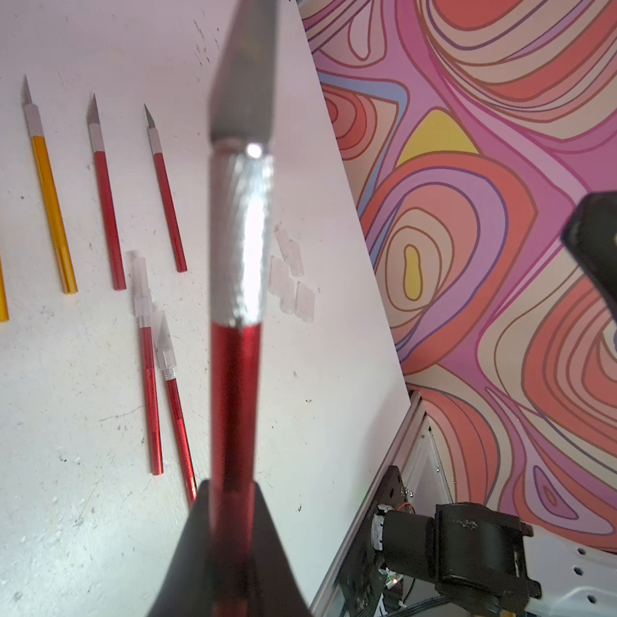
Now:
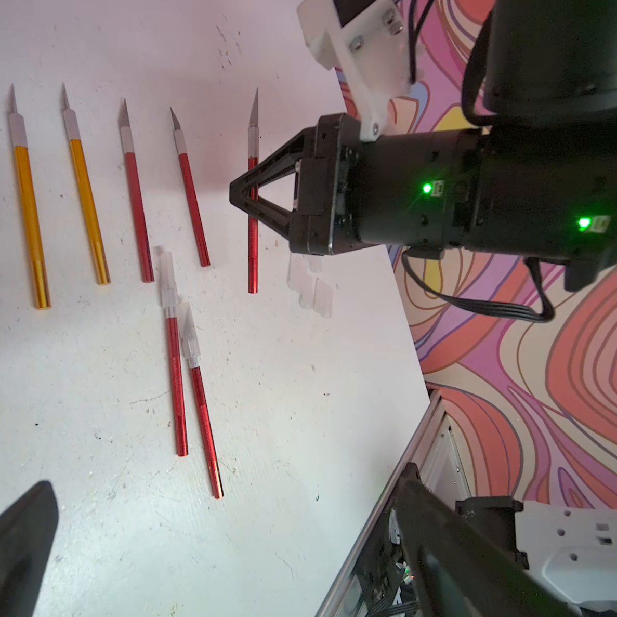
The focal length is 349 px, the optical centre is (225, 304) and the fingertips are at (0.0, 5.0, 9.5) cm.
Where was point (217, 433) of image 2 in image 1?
[194, 447]
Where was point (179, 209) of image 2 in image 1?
[153, 211]
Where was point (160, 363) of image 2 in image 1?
[132, 376]
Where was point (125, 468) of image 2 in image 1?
[94, 491]
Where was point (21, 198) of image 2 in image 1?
out of view
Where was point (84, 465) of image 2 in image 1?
[48, 491]
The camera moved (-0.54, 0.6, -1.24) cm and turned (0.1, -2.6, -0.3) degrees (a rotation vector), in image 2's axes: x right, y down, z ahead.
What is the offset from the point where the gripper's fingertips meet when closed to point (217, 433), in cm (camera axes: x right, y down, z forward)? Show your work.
In image 1: (194, 447)
Lens distortion: small
With the camera's turn undone = (194, 447) rotated by (-0.1, 2.6, 0.3) degrees = (209, 447)
Parallax in y = 447 − 433 = 14 px
Pixels from centre = 447 − 304 = 143 px
Depth = (focal length × move down − pixels from centre × move ahead) / parallax = (349 × 0.6 − 143 × (-1.24)) / 14 = (209.4 − (-177.32)) / 14 = 386.72 / 14 = 27.6 cm
Right of the camera ≈ -0.7 cm
Down from the camera ≈ 9.5 cm
Offset = (right, down, depth) − fingertips = (-0.7, 9.5, 27.6) − (0.0, 5.0, 9.5) = (-0.7, 4.5, 18.1) cm
Between the fingers? no
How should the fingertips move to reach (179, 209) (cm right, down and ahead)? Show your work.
In image 1: (153, 211)
Lens distortion: small
With the camera's turn undone = (153, 211) rotated by (-0.1, 2.6, 0.3) degrees = (170, 212)
Parallax in x = 170 − 179 = -9 px, too small to triangulate
Depth ≈ 29.5 cm
Right of the camera ≈ -3.9 cm
Down from the camera ≈ -7.6 cm
Offset = (right, down, depth) − fingertips = (-3.9, -7.6, 29.5) − (0.0, 5.0, 9.5) = (-3.9, -12.6, 20.0) cm
Between the fingers? no
